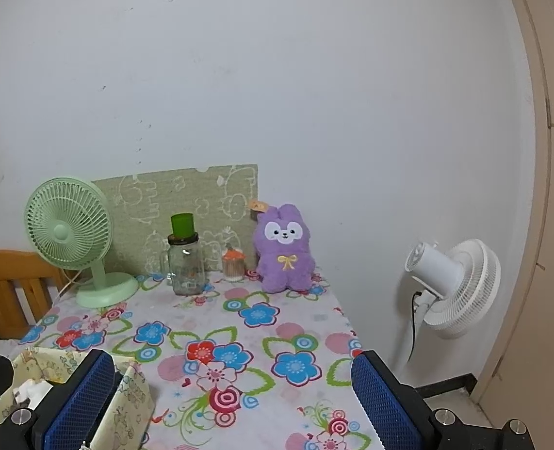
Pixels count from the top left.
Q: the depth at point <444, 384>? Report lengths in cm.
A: approx. 110.3 cm
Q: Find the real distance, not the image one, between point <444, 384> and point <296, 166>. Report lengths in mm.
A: approx. 1199 mm
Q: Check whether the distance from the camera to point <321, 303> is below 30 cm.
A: nope
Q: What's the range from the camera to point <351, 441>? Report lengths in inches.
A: approx. 11.5 in
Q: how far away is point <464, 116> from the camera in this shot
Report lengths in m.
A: approx. 0.777 m
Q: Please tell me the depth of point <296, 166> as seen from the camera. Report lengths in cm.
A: approx. 76.5 cm
